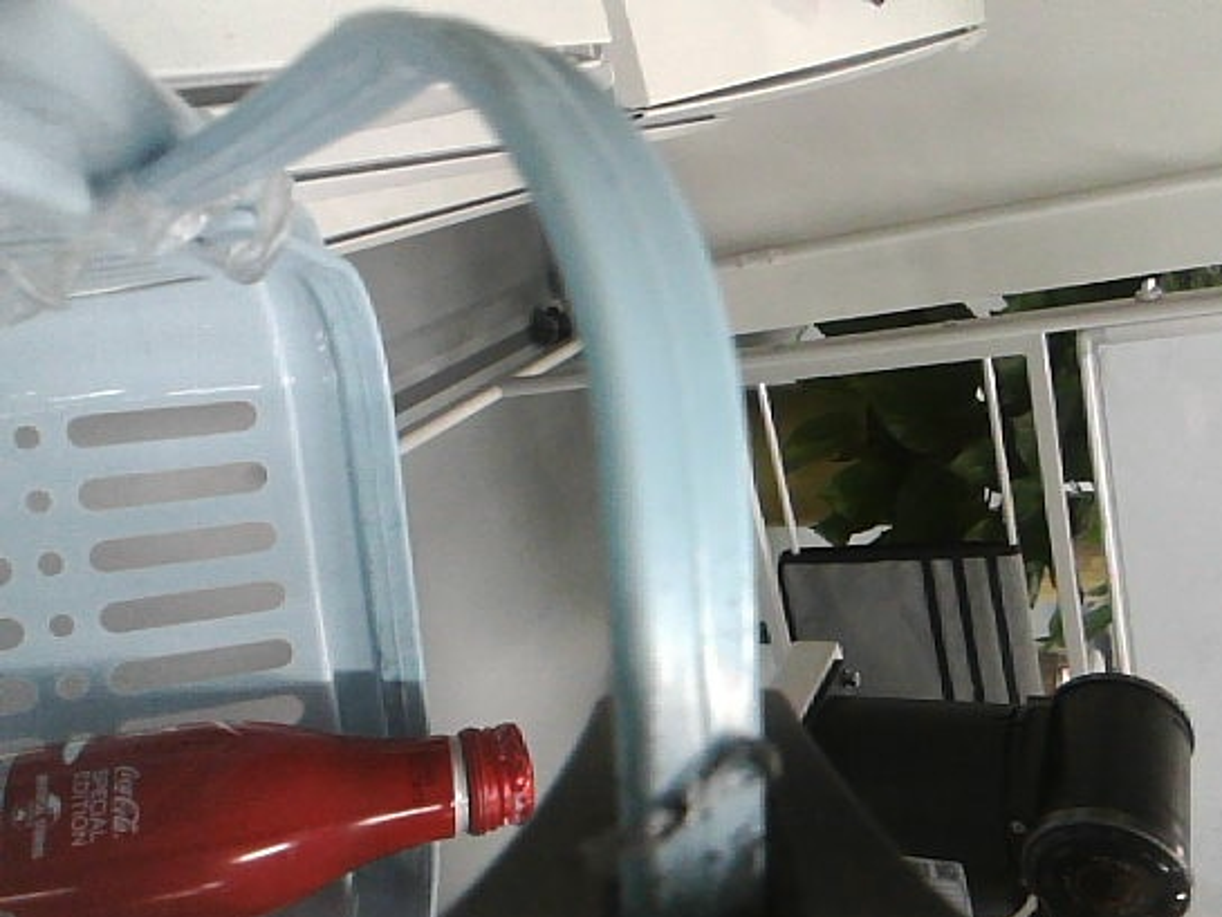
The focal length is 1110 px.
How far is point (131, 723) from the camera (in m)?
0.30
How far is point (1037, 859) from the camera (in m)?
0.43
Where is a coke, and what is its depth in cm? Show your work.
Pixel: (225, 814)
Edges: (249, 723), (272, 914)
Apparent span = sqrt((272 - 249)**2 + (914 - 723)**2) = 192 px
Actual span ~ 4.6 cm
Distance = focal length * actual span / apparent span = 1110 * 4.6 / 192 = 26.6 cm
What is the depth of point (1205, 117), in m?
1.01
